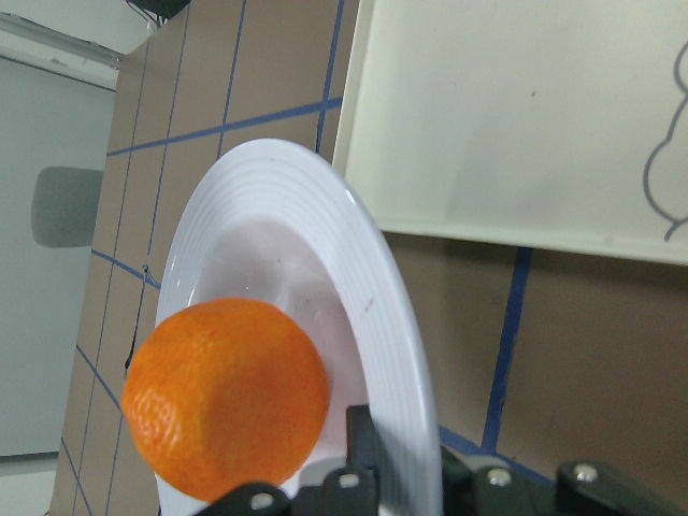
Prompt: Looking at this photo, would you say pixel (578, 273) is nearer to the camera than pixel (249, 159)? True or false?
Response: false

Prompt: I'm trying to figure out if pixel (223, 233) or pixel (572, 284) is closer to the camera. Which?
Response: pixel (223, 233)

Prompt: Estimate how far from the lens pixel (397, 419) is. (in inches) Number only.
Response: 5.1

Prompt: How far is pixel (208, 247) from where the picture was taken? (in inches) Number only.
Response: 9.2

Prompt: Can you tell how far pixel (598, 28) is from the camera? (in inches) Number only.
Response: 10.6

